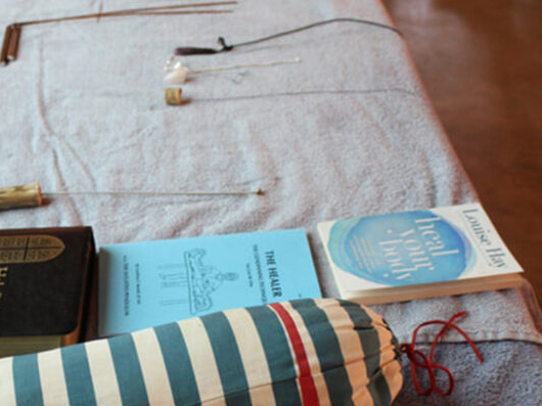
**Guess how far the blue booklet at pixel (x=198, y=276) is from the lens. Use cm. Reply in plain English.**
102.7 cm.

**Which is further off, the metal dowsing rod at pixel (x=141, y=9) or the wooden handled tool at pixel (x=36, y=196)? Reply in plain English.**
I'd go with the metal dowsing rod.

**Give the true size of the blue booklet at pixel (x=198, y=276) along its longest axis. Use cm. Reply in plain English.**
Somewhere around 23.8 cm.

